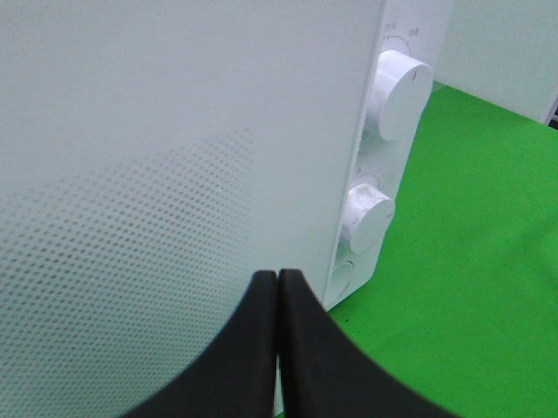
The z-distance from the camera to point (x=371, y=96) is 18 centimeters.
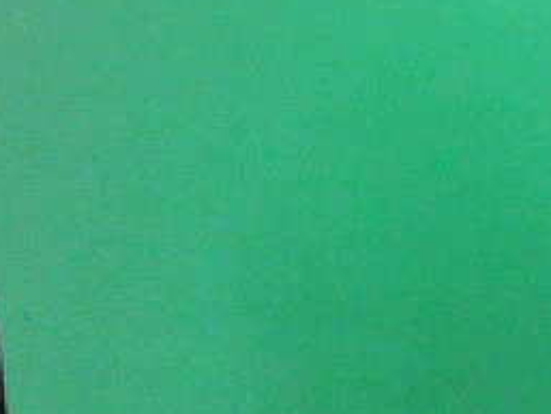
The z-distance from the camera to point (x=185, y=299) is 42 centimeters.
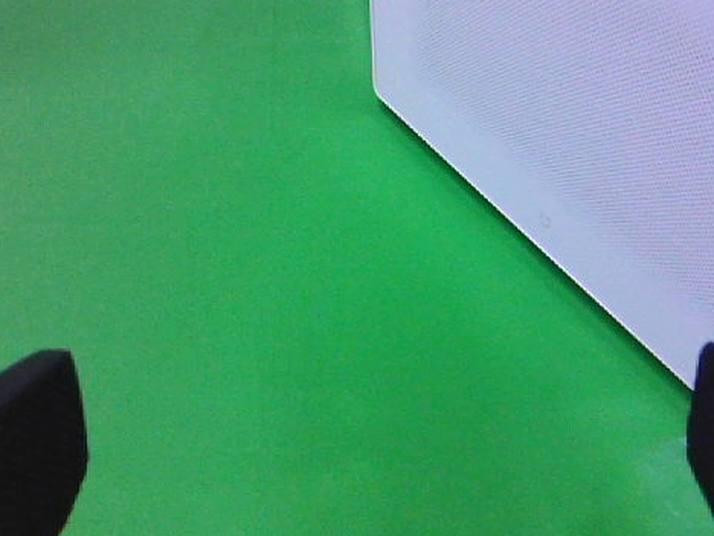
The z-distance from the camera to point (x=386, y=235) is 46 centimeters.
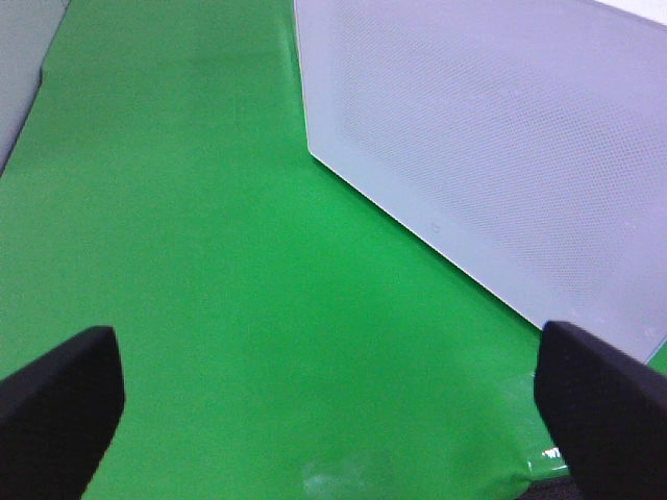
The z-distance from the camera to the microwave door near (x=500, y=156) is 31 centimeters.
